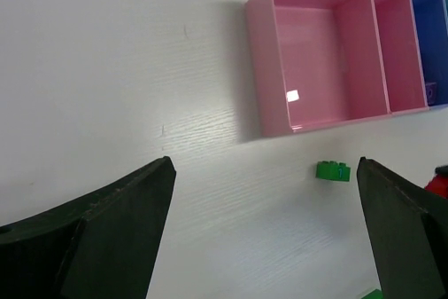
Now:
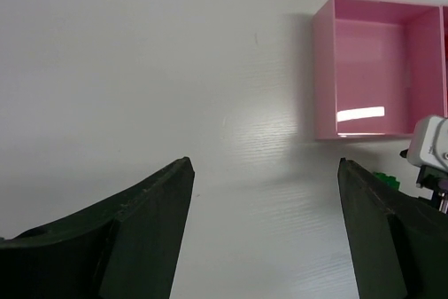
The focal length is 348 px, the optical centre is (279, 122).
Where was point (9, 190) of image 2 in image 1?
out of view
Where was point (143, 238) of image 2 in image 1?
on the gripper
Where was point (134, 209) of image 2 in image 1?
on the gripper
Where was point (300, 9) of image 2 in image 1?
out of view
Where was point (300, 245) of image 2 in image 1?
[261, 250]
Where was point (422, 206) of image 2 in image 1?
on the gripper
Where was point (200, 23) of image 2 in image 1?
[116, 17]
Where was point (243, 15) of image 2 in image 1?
[167, 6]
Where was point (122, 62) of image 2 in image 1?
[18, 72]
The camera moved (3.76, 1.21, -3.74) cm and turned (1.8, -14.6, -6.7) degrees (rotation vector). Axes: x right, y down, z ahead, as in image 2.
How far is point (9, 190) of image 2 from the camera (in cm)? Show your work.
In image 1: out of view, so can't triangulate
Depth: about 36.3 cm
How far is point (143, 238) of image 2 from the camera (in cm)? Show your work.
In image 1: it moves with the camera, so can't triangulate
Depth: about 9.8 cm
